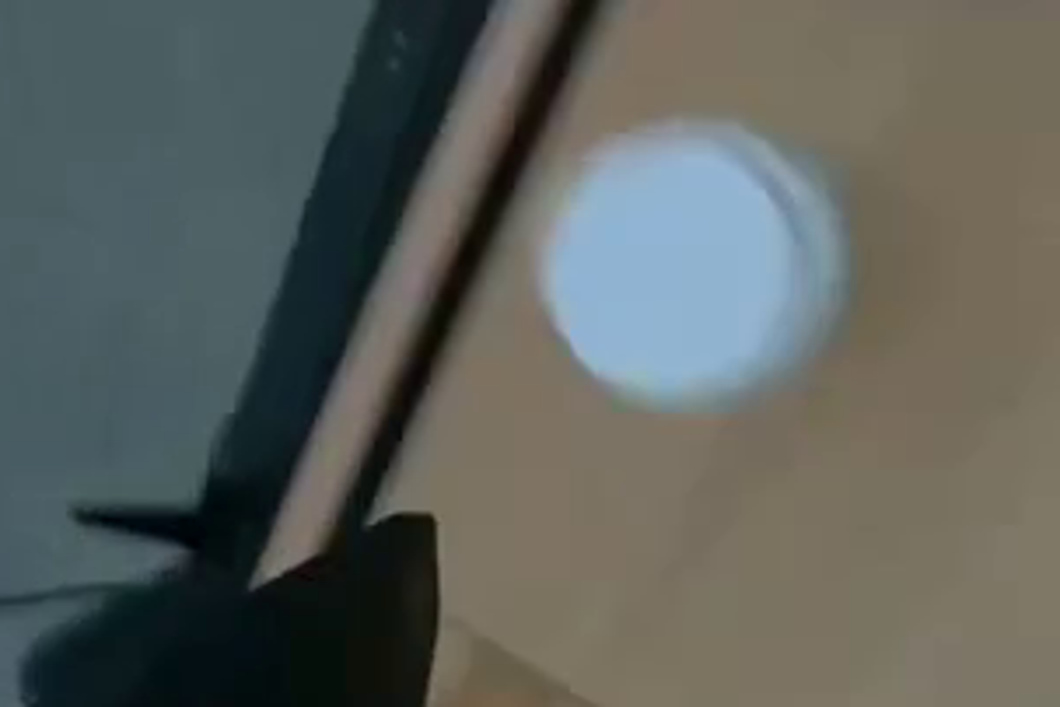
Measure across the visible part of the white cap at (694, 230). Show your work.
Real size: about 4.6 cm
Opposite edges: (694, 124), (694, 407)
Apparent size = 407 - 124 = 283 px
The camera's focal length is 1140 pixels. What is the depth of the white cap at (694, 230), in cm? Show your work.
Distance from the camera = focal length * real size / apparent size = 1140 * 4.6 / 283 = 18.5 cm
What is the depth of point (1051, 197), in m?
0.257
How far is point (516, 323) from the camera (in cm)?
29.6
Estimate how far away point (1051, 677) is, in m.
0.277
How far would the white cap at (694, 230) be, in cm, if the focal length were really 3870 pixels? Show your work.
Distance from the camera = focal length * real size / apparent size = 3870 * 4.6 / 283 = 62.9 cm
